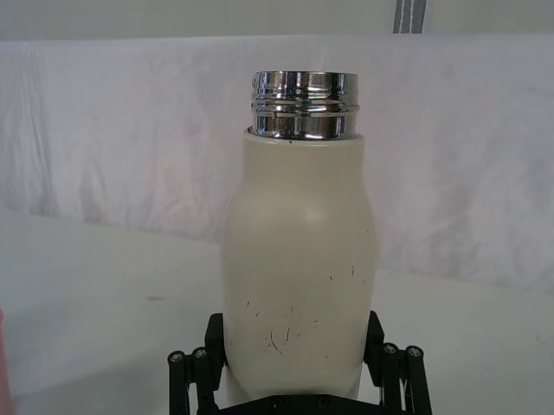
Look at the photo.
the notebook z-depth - Not in view.
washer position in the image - Not found.
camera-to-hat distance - Not in the image.
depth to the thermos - 127 millimetres.
